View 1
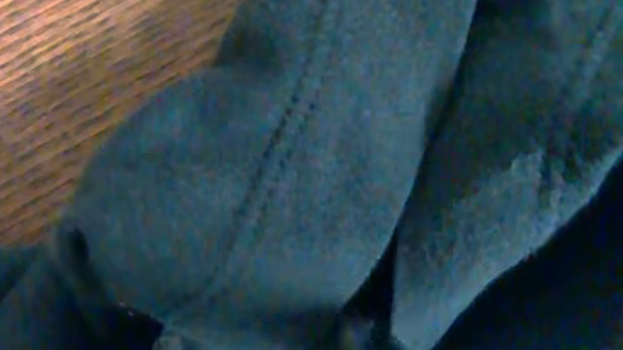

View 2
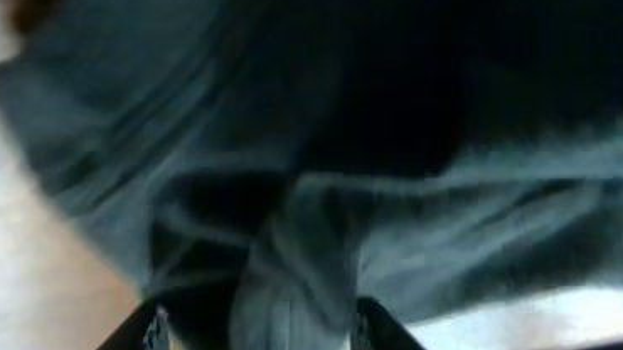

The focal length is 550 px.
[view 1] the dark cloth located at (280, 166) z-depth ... 8.3cm.
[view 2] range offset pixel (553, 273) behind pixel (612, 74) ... 8.2cm.
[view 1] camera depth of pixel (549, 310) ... 9.6cm.
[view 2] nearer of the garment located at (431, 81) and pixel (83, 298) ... The garment located at (431, 81).
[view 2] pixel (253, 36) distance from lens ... 8.6cm.
